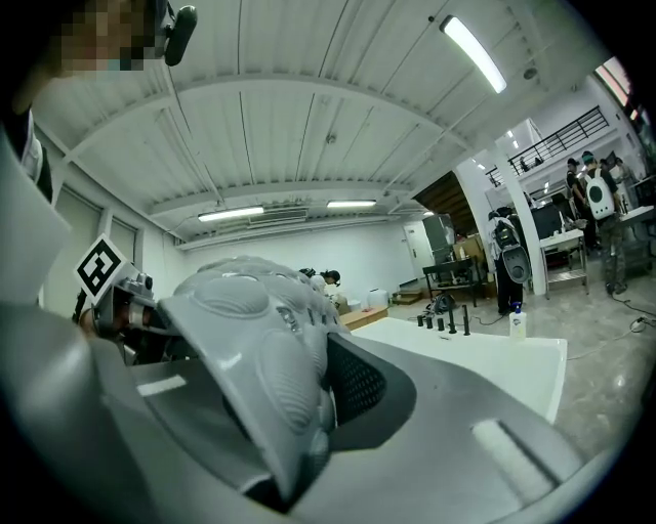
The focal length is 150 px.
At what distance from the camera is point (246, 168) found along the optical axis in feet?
6.185

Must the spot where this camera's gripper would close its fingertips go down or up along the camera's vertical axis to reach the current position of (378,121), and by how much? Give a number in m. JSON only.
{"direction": "up", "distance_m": 1.774}

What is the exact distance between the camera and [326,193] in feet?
10.022

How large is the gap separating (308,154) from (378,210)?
114.57 inches

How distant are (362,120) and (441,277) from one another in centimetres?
325.6

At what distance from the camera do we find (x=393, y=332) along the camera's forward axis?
1168 mm

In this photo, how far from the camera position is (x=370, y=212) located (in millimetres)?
4311

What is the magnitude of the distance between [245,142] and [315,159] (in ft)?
3.284

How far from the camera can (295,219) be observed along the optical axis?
130.42 inches

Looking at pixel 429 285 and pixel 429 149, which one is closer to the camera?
pixel 429 149

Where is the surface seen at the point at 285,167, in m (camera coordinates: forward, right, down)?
(2.092, -0.642, -1.354)

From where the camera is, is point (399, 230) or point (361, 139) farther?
point (399, 230)

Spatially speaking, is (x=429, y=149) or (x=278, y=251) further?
(x=278, y=251)

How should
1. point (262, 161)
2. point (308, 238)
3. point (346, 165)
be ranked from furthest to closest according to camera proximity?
point (308, 238) > point (346, 165) > point (262, 161)

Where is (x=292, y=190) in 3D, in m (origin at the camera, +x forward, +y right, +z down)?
(2.420, -0.591, -1.106)

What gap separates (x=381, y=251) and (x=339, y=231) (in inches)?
54.97

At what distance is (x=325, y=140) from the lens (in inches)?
69.28

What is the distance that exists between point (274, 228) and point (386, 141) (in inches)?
106.93

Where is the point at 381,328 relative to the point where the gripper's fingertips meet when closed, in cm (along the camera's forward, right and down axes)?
(120.7, 50.0, 59.9)

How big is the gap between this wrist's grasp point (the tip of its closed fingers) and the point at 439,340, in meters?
1.151

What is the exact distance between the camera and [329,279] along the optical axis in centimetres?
238.4

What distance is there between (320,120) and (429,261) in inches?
208.74

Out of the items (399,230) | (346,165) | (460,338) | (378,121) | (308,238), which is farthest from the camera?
(399,230)

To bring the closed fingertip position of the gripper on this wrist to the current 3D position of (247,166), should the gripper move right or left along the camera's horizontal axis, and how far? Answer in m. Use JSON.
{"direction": "left", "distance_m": 1.130}

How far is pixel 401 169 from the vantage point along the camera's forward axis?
264.9 cm

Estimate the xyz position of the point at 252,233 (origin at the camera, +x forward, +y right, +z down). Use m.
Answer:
(3.169, -1.650, -0.515)

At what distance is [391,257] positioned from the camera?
14.771ft
